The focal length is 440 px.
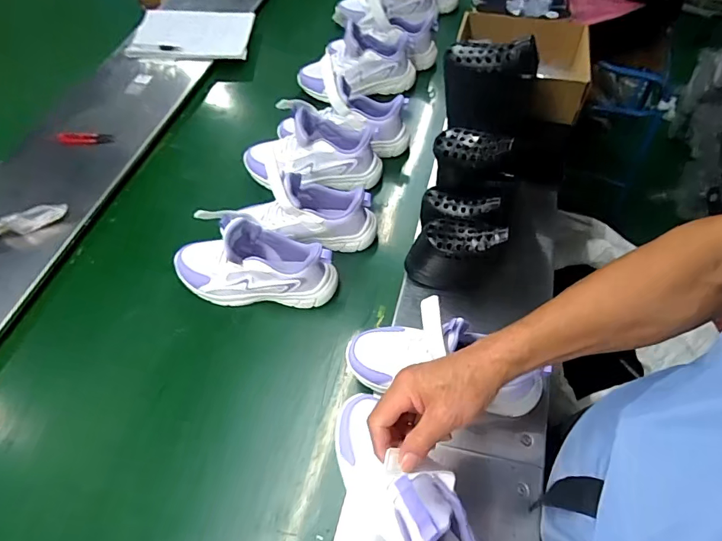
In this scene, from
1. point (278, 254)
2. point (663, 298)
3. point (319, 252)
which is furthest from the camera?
point (278, 254)

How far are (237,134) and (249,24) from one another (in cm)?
31.5

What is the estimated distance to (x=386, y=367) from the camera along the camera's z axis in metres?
0.575

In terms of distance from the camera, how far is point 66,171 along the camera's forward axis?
0.882m

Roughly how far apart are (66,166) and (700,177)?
5.784 ft

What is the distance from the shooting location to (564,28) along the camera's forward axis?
3.137 ft

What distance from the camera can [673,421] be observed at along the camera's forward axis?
278mm

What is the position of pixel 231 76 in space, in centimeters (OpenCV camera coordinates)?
(-30.1, -45.9, 108.5)

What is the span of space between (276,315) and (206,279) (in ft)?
0.400

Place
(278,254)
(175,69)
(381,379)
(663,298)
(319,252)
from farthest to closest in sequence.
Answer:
(175,69), (278,254), (319,252), (381,379), (663,298)

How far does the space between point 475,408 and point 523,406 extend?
9.03 inches

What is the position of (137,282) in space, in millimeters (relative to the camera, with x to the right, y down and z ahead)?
(-368, 21, 780)

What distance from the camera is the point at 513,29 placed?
0.965 metres

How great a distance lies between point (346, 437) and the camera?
533 millimetres

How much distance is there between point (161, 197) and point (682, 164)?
174.4cm

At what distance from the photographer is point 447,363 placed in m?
0.398

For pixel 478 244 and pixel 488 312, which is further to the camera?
pixel 488 312

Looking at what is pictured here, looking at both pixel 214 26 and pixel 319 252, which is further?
pixel 214 26

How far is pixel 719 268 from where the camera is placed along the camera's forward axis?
1.086ft

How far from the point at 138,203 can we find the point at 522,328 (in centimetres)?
77.6

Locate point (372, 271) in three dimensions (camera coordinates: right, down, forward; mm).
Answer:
(22, 3, 750)

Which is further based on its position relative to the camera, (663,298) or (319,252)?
(319,252)

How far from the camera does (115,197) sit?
0.881 metres
